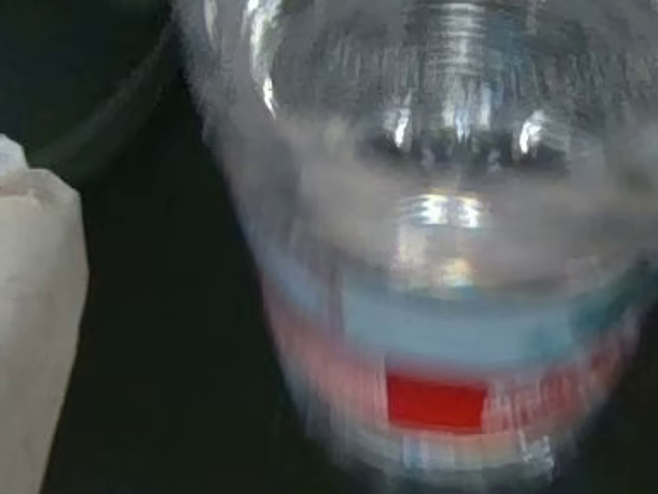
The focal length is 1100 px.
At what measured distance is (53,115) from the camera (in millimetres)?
249

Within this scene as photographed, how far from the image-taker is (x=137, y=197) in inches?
10.20

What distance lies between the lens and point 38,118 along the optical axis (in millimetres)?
247

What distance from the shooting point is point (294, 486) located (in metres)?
0.23

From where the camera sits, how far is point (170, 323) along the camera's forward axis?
247mm

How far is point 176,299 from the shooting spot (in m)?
0.25

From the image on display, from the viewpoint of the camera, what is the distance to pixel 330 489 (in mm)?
229
